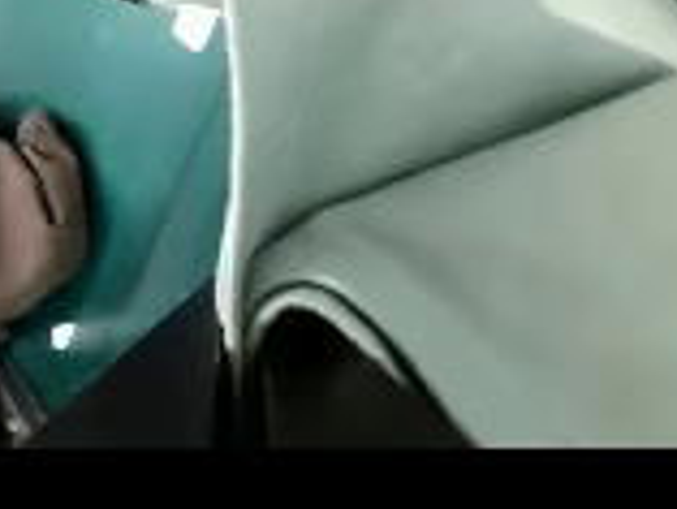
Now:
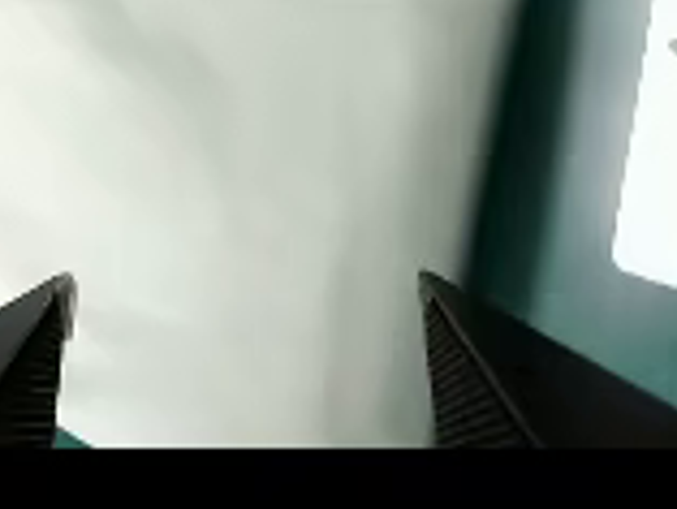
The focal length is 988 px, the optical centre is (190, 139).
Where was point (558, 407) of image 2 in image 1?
on the gripper
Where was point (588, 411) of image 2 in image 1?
on the gripper
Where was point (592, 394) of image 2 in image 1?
on the gripper
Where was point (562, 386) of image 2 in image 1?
on the gripper
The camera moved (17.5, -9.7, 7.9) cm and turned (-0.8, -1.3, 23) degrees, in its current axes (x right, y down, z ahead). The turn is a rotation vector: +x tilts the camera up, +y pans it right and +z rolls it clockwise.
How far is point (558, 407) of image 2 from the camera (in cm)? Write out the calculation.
Same point in image 1: it moves with the camera, so can't triangulate
Estimated depth ≈ 11.3 cm
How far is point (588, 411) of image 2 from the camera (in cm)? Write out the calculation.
Same point in image 1: it moves with the camera, so can't triangulate
Estimated depth ≈ 11.1 cm
